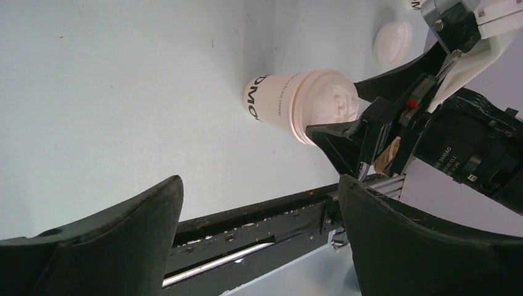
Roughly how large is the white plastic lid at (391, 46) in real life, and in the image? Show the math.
Real size ≈ 8.6 cm
Edge pixels: (388, 65), (396, 21)
Apparent size = √((396 - 388)² + (65 - 21)²) = 45 px
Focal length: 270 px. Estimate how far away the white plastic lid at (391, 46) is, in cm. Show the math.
Distance from the camera = focal length · real size / apparent size = 270 · 8.6 / 45 = 51.6 cm
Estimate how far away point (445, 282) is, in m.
0.062
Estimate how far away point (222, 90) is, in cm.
35.4
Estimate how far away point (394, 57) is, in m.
0.563
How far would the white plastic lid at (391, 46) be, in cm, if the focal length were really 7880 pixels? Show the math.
Distance from the camera = focal length · real size / apparent size = 7880 · 8.6 / 45 = 1506.0 cm
